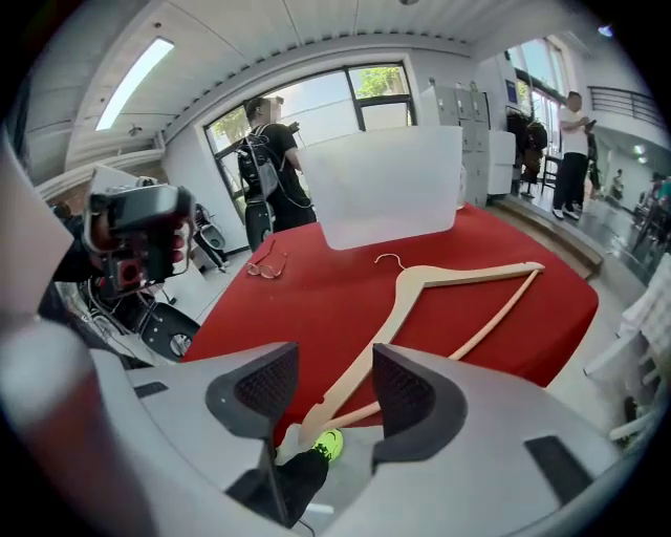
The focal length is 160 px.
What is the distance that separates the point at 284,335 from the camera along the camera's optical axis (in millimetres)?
237

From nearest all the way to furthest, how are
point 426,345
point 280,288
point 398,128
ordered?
point 426,345
point 398,128
point 280,288

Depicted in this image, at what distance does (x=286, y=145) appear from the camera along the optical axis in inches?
35.46

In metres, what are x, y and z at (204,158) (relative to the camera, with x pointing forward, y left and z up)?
(2.084, 2.325, 1.937)

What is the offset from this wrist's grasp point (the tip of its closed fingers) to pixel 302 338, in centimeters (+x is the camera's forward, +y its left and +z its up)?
(12.0, 4.0, -5.7)

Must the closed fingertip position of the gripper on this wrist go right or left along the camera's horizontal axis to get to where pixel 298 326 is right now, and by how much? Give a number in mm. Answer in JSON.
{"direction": "left", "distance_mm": 50}

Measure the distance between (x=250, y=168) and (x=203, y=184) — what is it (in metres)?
2.584

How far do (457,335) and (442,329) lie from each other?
0.020 m

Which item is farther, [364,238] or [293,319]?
[364,238]

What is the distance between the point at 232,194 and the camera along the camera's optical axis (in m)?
2.781

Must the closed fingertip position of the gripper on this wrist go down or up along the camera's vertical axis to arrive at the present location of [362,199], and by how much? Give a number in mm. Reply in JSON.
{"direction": "up", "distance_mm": 191}

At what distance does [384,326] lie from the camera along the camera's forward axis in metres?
0.199

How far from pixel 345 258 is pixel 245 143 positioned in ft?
3.585

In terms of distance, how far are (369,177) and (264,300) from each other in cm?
33.0

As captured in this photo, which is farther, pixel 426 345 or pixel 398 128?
pixel 398 128

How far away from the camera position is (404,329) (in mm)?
192

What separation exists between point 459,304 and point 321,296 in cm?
23.0

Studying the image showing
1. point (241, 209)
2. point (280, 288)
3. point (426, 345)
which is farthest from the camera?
point (241, 209)

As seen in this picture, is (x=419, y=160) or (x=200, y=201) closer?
(x=419, y=160)

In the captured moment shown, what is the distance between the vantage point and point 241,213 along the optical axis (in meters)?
3.012

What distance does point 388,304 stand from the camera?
9.35 inches

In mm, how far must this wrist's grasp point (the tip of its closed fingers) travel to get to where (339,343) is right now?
114

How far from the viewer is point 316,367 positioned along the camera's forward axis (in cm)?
18.4

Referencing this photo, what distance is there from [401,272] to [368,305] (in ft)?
0.315

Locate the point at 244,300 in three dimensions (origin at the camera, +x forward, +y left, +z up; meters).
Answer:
(0.333, 0.203, -0.080)

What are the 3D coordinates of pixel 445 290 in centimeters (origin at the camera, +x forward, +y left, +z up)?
(22.1, -17.8, -3.9)

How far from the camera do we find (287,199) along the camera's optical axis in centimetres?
108.9
